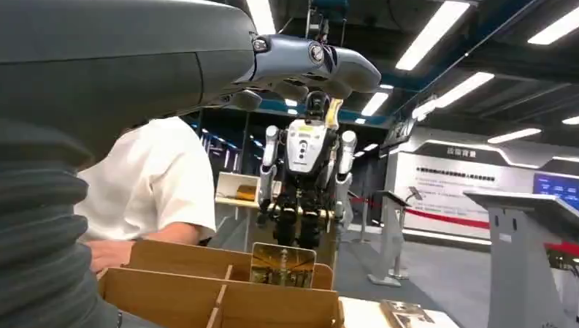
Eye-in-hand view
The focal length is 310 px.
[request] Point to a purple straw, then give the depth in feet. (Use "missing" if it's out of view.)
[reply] missing
